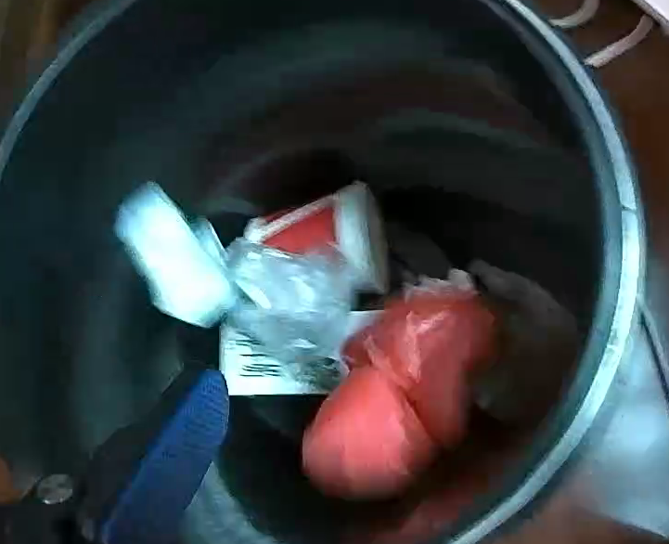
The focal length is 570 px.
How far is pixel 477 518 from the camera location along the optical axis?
5.28 inches

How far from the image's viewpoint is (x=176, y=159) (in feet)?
0.98

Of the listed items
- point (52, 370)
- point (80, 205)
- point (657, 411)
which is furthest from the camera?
point (657, 411)

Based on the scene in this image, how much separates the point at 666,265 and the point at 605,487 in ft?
0.57

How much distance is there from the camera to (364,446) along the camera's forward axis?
0.24 metres

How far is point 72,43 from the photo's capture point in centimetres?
20.7

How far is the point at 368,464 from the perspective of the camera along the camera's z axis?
0.774 feet

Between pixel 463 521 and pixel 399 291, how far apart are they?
266 mm

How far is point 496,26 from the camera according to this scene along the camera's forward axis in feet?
0.59

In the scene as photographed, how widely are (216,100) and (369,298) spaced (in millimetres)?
155

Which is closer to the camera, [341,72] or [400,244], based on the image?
[341,72]

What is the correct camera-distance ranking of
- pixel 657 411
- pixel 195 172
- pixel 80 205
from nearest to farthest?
pixel 80 205 → pixel 195 172 → pixel 657 411

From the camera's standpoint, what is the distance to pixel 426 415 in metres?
0.24

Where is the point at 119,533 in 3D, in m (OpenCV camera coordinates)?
(-0.034, 0.039, 0.075)

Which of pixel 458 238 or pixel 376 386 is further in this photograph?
pixel 458 238

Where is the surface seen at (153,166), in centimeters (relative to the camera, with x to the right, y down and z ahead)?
(-9.7, -5.3, 28.8)

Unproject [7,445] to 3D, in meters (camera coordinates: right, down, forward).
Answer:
(-0.114, 0.060, 0.165)

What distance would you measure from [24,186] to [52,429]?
0.319ft

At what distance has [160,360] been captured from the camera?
0.30m

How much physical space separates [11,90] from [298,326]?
31.8cm

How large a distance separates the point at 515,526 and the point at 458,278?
10.14 inches

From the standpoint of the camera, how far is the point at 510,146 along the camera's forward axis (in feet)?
0.77
